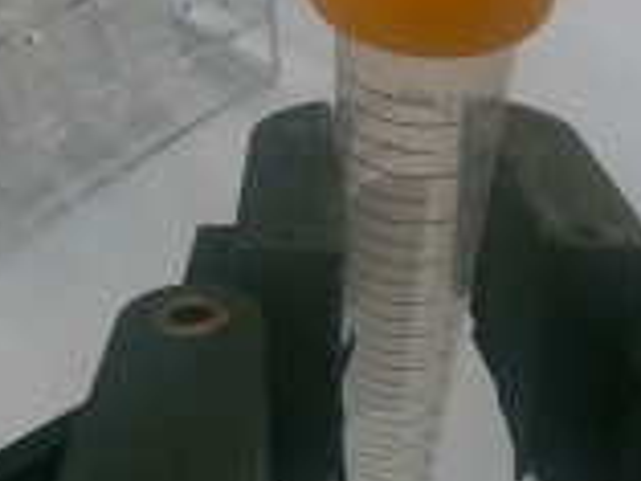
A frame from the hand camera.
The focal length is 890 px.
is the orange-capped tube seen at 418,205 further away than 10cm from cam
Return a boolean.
false

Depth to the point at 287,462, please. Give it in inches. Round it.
3in

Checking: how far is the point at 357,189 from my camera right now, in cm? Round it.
8cm

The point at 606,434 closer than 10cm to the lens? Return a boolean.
true

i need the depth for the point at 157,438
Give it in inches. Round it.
2in

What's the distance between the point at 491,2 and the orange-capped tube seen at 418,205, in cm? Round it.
2cm

